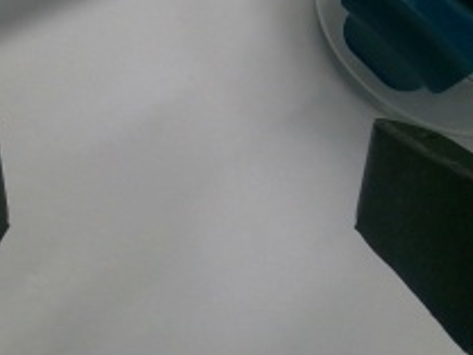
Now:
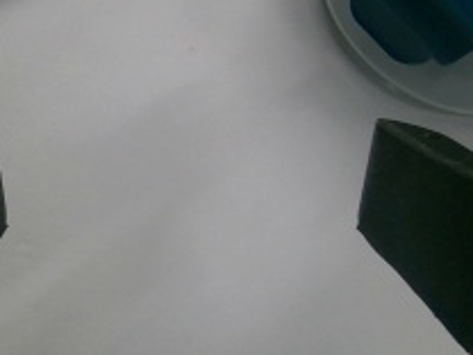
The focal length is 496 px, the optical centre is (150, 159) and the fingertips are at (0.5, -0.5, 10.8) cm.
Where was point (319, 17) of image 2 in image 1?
[316, 42]
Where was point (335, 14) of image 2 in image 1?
[331, 41]
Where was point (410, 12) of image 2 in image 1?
[401, 42]
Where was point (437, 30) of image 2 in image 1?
[428, 60]
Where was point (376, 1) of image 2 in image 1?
[368, 31]
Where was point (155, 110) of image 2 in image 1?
[156, 131]
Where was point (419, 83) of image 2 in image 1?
[413, 105]
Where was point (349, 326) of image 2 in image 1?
[352, 335]
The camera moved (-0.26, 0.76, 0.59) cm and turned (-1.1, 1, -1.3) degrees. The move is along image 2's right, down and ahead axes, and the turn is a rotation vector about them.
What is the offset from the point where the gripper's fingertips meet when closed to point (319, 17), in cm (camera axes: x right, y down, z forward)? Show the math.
Same point in image 1: (316, 42)
Lens distortion: small
Without the rotation = (316, 42) rotated by (1.1, -1, 1.3) degrees = (310, 36)
Disparity in y = 36 - 17 = 19 px
Pixels from centre = 36 - 159 = -123 px
Depth = (focal length * move down - pixels from centre * move ahead) / disparity = (496 * 0.76 - (-123) * 0.59) / 19 = (376.96 - (-72.57)) / 19 = 449.53 / 19 = 23.7 cm
Right of the camera = (x - centre x) * depth / focal length = (319 - 150) * 23.7 / 496 = 8.1 cm
Down from the camera = (y - centre y) * depth / focal length = (17 - 159) * 23.7 / 496 = -6.8 cm
From the fingertips = (right, down, depth) - fingertips = (8.1, -6.8, 23.7) - (0.5, -0.5, 10.8) = (7.6, -6.3, 12.9) cm
Would the fingertips close on that exact spot? no
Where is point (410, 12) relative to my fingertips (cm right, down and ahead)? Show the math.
Same point in image 1: (401, 42)
Lens distortion: small
Without the rotation = (401, 42) rotated by (1.1, -1, 1.3) degrees = (394, 39)
Disparity in y = 39 - 12 = 27 px
Pixels from centre = 39 - 159 = -120 px
Depth = (focal length * move down - pixels from centre * move ahead) / disparity = (496 * 0.76 - (-120) * 0.59) / 27 = (376.96 - (-70.8)) / 27 = 447.76 / 27 = 16.6 cm
Right of the camera = (x - centre x) * depth / focal length = (410 - 150) * 16.6 / 496 = 8.7 cm
Down from the camera = (y - centre y) * depth / focal length = (12 - 159) * 16.6 / 496 = -4.9 cm
From the fingertips = (right, down, depth) - fingertips = (8.7, -4.9, 16.6) - (0.5, -0.5, 10.8) = (8.2, -4.4, 5.8) cm
Would the fingertips close on that exact spot? no
